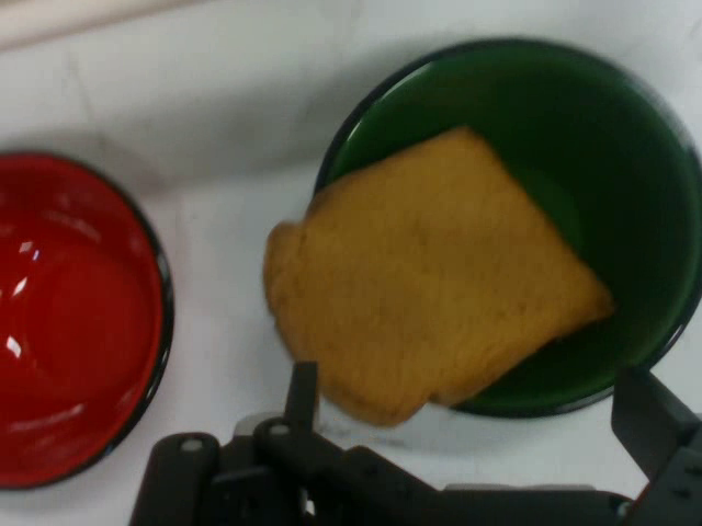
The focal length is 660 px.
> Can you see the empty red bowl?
Yes
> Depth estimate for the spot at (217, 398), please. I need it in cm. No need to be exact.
The depth is 34 cm.
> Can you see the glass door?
No
